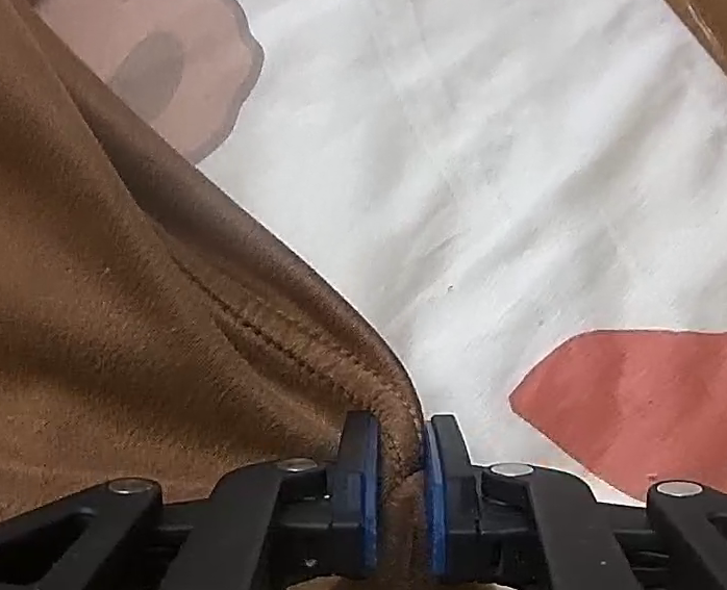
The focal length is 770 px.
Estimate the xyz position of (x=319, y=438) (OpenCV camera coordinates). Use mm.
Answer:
(-8, 27, 143)

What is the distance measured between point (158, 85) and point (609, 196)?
5.13 inches

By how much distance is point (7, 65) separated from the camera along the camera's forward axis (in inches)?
5.48

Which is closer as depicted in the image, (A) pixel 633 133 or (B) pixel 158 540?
(B) pixel 158 540

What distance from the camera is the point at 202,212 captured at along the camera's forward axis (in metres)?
0.150

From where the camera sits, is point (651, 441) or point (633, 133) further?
point (633, 133)

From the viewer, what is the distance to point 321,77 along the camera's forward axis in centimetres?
21.1

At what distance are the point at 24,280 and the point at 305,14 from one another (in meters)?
0.122

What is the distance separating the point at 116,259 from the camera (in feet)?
0.466

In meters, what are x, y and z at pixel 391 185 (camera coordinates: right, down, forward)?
(0.007, -0.029, 0.203)

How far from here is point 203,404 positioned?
14.4 cm

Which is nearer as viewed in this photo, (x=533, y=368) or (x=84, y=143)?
(x=84, y=143)

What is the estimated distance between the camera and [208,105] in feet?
0.656

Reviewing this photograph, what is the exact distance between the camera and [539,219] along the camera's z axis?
209 mm

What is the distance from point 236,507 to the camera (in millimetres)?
83

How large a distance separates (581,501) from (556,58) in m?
0.183

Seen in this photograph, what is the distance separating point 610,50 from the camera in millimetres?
242

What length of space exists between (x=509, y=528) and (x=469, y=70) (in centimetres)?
16.5

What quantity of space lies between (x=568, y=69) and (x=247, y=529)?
7.80 inches

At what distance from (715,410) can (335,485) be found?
13.9 centimetres

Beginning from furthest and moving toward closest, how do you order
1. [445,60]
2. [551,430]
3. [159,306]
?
1. [445,60]
2. [551,430]
3. [159,306]

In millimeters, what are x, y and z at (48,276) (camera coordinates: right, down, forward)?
(-60, -3, 141)

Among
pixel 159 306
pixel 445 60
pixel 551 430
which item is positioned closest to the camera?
pixel 159 306
